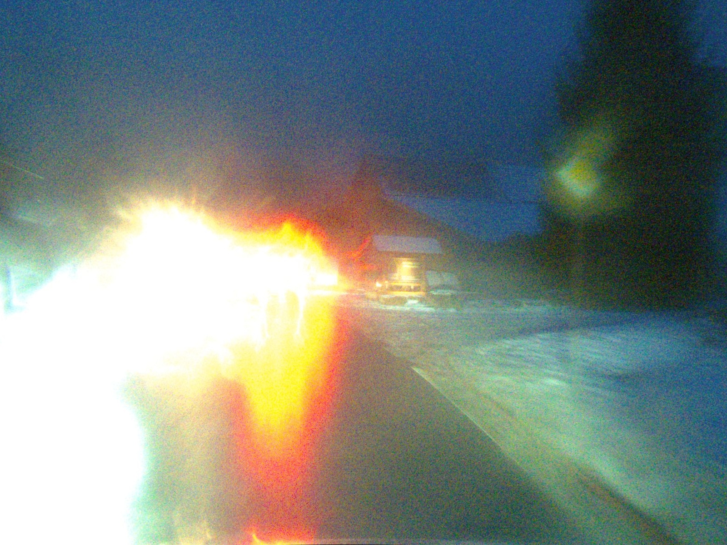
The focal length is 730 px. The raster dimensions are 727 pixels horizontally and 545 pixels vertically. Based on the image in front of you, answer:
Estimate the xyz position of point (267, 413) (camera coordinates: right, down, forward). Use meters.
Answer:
(-1.02, 1.43, 7.79)

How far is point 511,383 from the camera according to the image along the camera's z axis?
29.0 ft

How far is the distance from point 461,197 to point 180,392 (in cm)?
3993

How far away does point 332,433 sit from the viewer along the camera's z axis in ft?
22.2

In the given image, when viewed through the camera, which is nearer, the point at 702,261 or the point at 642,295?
the point at 642,295

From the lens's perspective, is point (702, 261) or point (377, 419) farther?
point (702, 261)

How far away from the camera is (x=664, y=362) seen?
44.1 feet

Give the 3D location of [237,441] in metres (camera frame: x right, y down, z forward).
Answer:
(-1.12, 1.43, 6.50)

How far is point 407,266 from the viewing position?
32.4m

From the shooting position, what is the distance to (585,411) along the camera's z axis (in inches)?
286

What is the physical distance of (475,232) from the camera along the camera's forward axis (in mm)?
34931

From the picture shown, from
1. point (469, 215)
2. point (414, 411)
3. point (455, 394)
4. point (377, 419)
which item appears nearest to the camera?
point (377, 419)

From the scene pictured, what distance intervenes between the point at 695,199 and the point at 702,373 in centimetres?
1659

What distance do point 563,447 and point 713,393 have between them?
5618 mm

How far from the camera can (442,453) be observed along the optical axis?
6.10 metres

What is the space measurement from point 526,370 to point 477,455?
4188 millimetres

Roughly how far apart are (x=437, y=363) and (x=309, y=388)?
2967 millimetres

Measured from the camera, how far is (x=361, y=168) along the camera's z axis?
50996mm

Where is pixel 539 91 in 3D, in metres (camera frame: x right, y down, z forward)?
(1.96, -1.92, 8.22)

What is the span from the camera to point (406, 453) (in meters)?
6.15

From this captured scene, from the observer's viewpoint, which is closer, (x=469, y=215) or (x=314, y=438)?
(x=314, y=438)

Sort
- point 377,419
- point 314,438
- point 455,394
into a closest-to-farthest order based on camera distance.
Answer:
point 314,438
point 377,419
point 455,394

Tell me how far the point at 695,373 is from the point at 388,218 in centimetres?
3497
